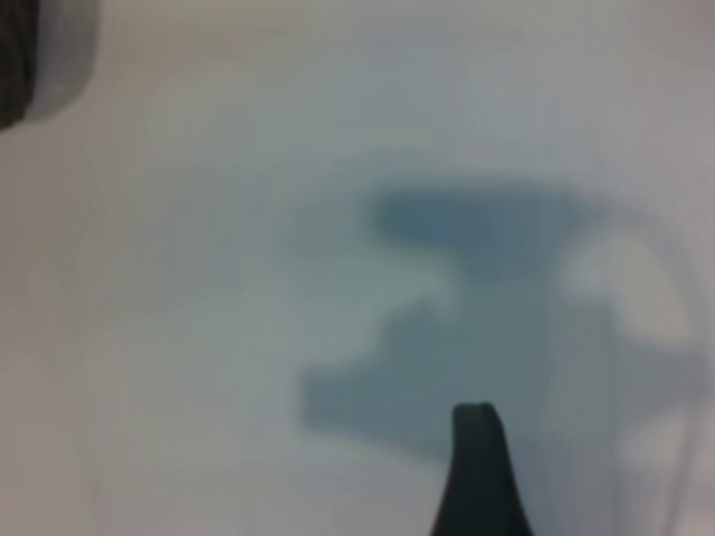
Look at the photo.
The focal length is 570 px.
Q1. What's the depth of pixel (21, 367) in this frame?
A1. roughly 0.312 m

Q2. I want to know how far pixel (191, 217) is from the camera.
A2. roughly 0.337 m

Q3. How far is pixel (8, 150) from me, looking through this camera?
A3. roughly 0.350 m

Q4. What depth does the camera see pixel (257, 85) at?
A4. roughly 0.352 m

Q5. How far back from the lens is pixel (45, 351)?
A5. roughly 0.315 m

